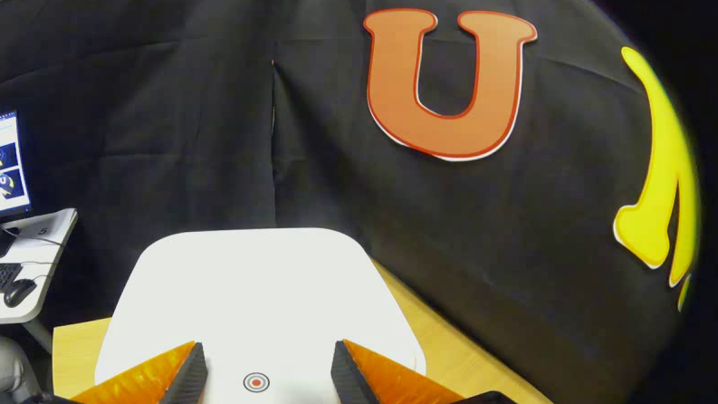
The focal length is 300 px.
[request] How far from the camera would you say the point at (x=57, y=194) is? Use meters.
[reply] 0.469 metres
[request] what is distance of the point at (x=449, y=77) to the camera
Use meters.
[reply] 0.394 metres
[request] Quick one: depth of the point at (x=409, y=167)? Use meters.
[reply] 0.479 metres
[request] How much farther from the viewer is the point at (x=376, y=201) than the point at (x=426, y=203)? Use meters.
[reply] 0.076 metres
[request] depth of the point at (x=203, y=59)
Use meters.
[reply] 0.533 metres
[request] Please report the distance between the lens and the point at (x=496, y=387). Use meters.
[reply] 0.367 metres
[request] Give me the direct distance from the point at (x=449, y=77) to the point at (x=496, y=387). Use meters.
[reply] 0.567 metres
